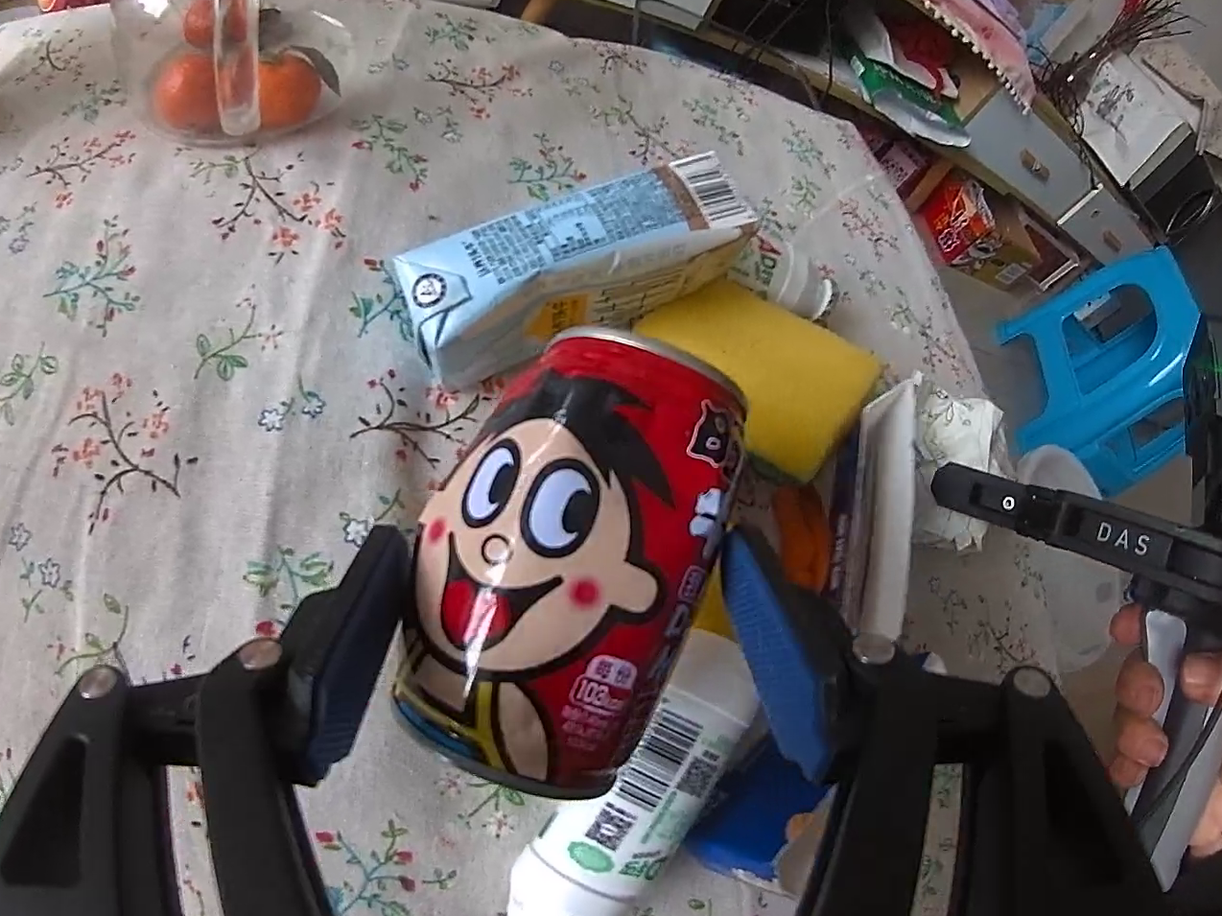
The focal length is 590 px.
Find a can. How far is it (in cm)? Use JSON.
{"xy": [565, 552], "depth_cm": 9.2}
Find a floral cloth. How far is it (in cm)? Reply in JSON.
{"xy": [123, 387], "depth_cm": 16.1}
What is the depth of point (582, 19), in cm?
72.5
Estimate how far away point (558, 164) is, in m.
0.281
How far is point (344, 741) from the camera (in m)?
0.069
